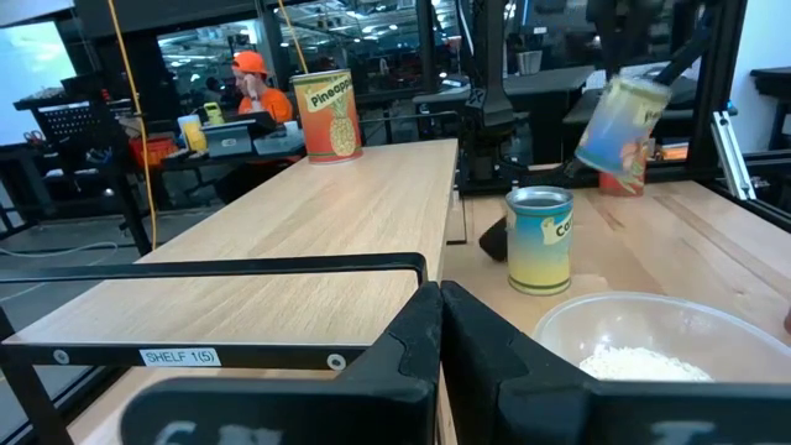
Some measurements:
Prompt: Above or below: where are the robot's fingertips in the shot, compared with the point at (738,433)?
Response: above

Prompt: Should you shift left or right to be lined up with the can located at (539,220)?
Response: right

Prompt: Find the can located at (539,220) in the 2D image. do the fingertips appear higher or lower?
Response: lower

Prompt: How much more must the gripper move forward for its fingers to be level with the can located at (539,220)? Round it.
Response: 28 centimetres

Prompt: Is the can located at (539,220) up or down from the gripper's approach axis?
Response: down

